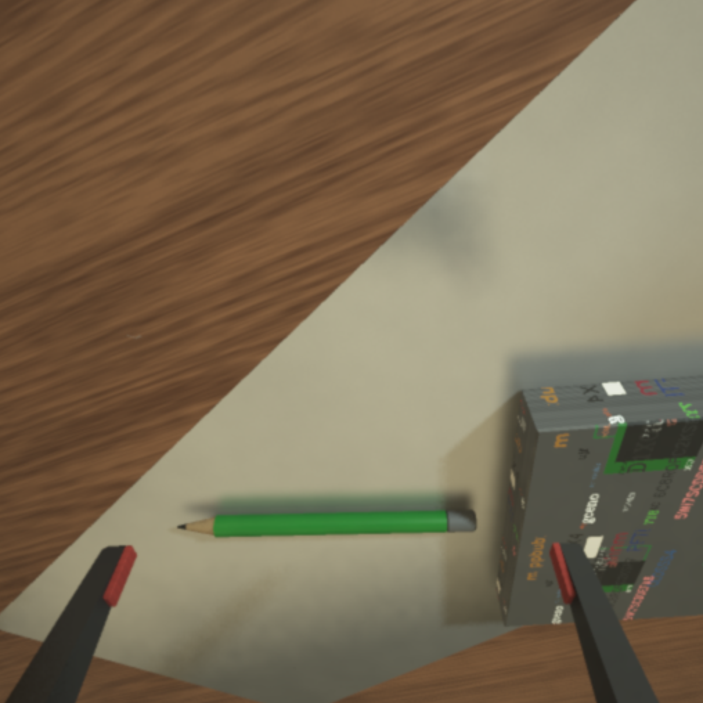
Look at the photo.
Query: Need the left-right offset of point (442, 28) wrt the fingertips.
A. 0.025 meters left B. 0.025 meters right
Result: B.
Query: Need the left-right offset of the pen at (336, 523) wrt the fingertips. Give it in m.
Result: 0.011 meters left
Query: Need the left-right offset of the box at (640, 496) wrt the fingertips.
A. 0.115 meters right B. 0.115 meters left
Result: A.
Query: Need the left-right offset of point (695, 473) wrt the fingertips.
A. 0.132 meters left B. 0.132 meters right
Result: B.
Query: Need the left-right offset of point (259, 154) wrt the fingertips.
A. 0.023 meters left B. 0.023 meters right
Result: A.
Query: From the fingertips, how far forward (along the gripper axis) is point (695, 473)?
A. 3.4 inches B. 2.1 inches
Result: B.
